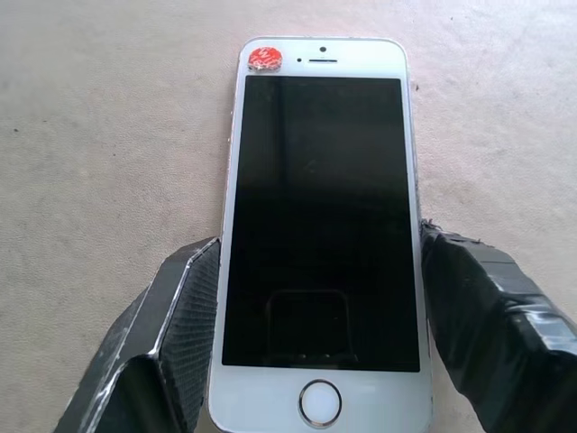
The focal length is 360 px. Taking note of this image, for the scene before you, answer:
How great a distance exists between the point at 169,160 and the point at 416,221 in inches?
3.27

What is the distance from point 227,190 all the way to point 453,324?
0.226ft

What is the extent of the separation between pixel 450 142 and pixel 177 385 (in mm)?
112

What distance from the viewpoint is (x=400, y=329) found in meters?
0.093

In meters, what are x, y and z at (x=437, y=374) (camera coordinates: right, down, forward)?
(0.044, 0.045, 0.101)

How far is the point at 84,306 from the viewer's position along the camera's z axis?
0.105 metres

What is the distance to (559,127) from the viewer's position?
0.125m

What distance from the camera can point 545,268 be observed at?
4.23 inches

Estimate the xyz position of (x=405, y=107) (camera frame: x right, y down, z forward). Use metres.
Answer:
(0.040, -0.036, 0.117)

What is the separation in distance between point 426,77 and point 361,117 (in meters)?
0.040

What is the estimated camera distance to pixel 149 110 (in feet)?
0.428

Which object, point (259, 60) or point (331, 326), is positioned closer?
point (331, 326)

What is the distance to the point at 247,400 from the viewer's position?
0.091 metres

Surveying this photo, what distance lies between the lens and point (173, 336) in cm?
6.4

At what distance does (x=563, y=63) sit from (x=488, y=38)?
1.16 inches

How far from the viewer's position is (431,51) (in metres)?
0.138

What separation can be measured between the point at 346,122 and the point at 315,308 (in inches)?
2.35

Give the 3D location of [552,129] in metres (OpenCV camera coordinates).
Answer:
(0.096, -0.031, 0.125)

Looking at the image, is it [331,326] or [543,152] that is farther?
[543,152]

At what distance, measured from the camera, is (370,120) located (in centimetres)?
11.5
